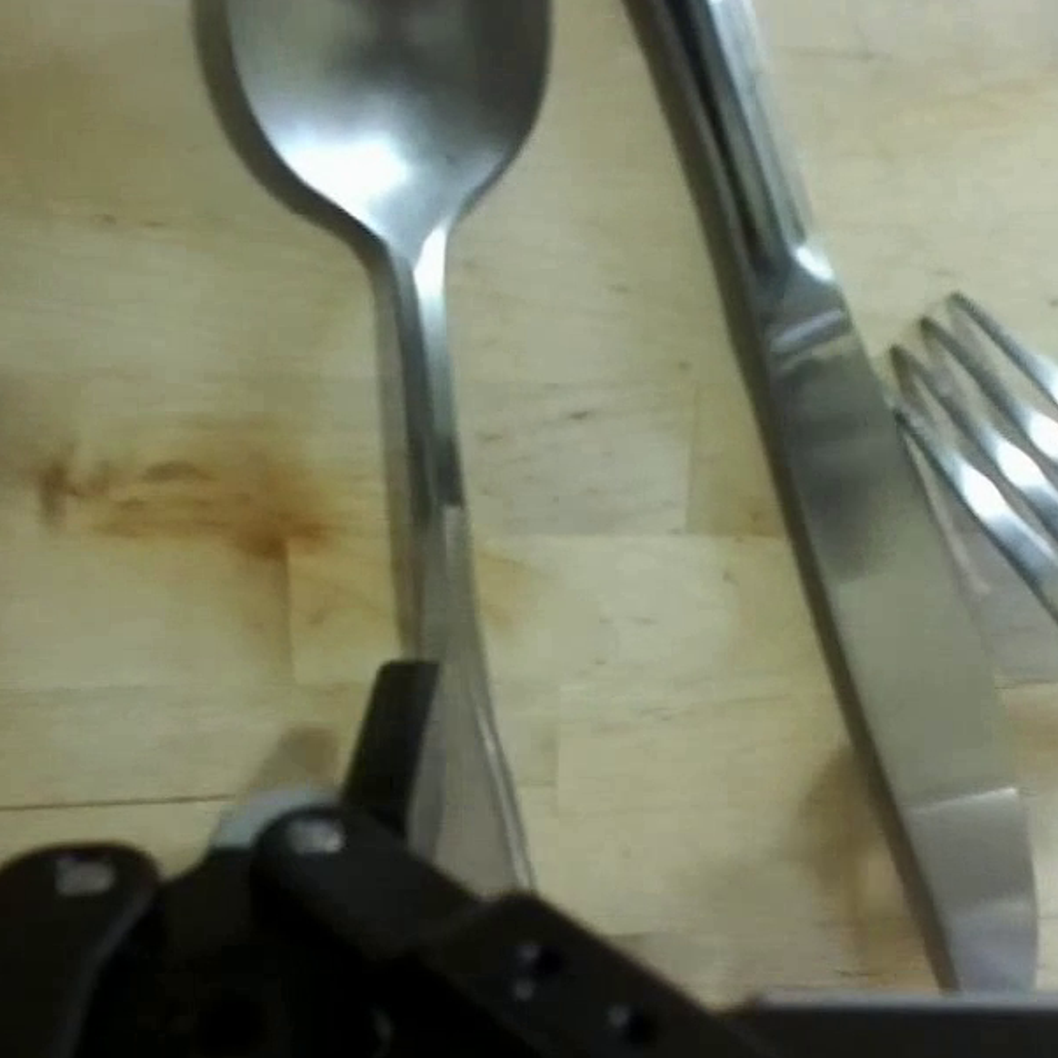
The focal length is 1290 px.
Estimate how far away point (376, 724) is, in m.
0.137
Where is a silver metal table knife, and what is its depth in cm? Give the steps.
Pixel: (909, 659)
Endpoints: (775, 475), (894, 437)
Size in pixels = √((894 - 775)² + (475 - 437)²) = 125 px
Actual size ≈ 1.9 cm
Distance from the camera = focal length × actual size / size in pixels = 1290 × 1.9 / 125 = 19.6 cm
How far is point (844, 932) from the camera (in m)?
0.228
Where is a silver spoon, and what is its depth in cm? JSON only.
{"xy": [378, 44], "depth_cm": 16.8}
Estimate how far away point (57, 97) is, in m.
0.170
